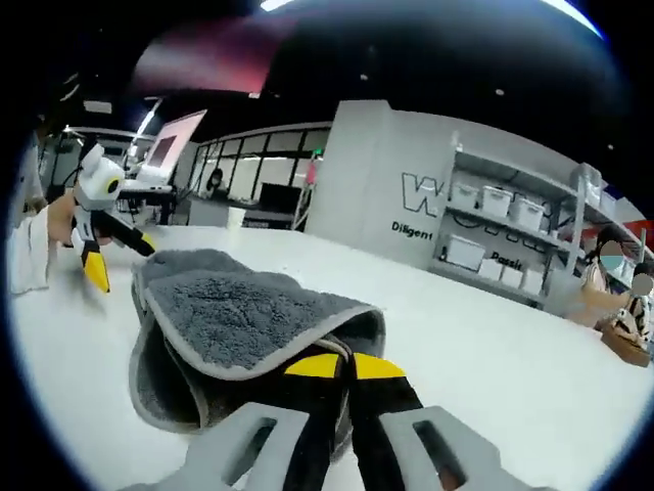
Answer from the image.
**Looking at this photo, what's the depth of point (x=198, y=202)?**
The estimated depth of point (x=198, y=202) from the camera is 239.3 cm.

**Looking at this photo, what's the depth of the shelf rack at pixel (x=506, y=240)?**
The estimated depth of the shelf rack at pixel (x=506, y=240) from the camera is 199.1 cm.

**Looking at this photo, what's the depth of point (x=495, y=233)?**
The estimated depth of point (x=495, y=233) from the camera is 205.5 cm.

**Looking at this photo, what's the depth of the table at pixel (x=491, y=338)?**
The estimated depth of the table at pixel (x=491, y=338) from the camera is 32.1 cm.

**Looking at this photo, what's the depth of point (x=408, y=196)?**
The estimated depth of point (x=408, y=196) from the camera is 253.0 cm.

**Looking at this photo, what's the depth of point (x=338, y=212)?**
The estimated depth of point (x=338, y=212) from the camera is 284.0 cm.

